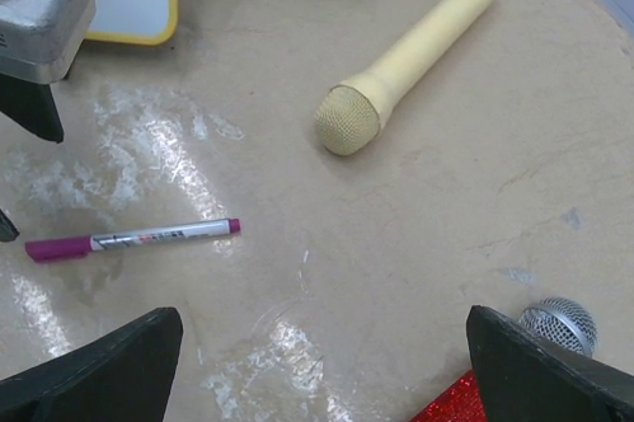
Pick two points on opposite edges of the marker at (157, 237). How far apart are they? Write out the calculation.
Real size ~ 14.0 cm
Edge pixels: (27, 253), (240, 228)
Apparent size = sqrt((240 - 27)**2 + (253 - 228)**2) = 214 px
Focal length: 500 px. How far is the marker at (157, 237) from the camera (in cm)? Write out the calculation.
Distance = focal length * real size / apparent size = 500 * 14.0 / 214 = 32.7 cm
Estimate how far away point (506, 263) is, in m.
0.377
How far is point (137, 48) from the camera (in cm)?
39.2
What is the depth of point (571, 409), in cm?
8.7
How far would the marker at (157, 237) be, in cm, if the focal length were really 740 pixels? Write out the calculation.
Distance = focal length * real size / apparent size = 740 * 14.0 / 214 = 48.4 cm
